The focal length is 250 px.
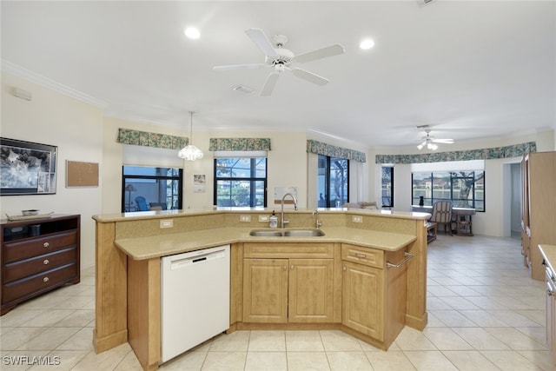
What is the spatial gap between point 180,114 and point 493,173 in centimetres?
791

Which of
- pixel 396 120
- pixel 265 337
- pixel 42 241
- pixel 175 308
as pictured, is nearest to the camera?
pixel 175 308

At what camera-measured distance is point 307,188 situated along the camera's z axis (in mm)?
5730

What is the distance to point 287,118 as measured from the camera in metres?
4.92

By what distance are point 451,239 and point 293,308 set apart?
19.9ft

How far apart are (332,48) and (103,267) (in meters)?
2.51

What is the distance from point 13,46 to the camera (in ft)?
8.11

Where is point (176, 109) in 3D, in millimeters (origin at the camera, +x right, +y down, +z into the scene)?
(-1784, -1332, 4391)

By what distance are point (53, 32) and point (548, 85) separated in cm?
560

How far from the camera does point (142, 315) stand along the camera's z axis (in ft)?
6.31

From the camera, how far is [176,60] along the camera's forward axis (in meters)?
2.69

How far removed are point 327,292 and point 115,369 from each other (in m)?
1.78

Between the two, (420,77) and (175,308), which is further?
(420,77)

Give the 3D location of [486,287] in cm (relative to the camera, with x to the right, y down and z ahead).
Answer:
(287, 140, 343)

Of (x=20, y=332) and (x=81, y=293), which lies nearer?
(x=20, y=332)

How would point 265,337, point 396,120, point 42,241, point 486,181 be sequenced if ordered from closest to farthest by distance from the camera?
point 265,337 → point 42,241 → point 396,120 → point 486,181

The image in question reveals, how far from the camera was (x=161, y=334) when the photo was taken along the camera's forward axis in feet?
6.09

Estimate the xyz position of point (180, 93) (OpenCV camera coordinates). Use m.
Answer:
(-1.43, -1.34, 3.63)

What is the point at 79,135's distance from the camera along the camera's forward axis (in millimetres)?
3707

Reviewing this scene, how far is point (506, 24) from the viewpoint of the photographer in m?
2.06

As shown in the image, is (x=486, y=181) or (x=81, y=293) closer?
(x=81, y=293)

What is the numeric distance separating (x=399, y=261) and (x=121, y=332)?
2.55 meters

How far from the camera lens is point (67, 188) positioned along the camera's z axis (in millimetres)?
3551
